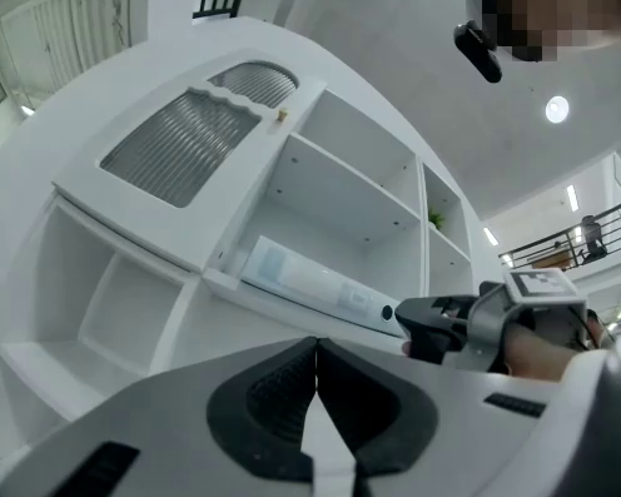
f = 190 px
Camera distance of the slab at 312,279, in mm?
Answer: Approximately 248 millimetres.
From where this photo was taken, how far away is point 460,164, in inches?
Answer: Approximately 137.5 inches.
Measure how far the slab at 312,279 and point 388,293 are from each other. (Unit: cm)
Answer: Approximately 28.6 centimetres.
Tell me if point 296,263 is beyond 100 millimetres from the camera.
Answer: Yes.
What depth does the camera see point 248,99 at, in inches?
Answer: Approximately 12.6 inches.
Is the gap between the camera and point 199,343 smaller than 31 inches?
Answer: Yes.
